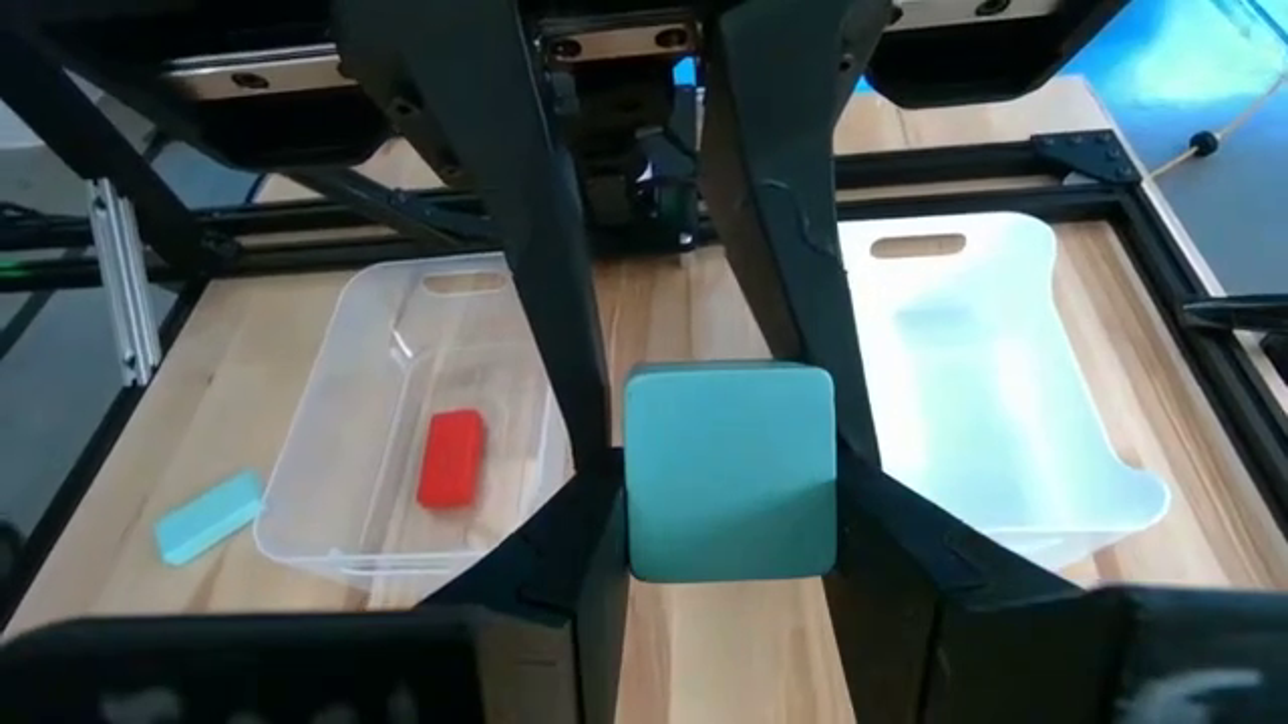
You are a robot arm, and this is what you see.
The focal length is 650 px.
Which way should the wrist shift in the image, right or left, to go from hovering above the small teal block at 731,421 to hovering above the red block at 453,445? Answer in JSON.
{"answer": "left"}
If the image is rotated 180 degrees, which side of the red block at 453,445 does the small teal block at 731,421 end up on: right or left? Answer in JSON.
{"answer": "left"}
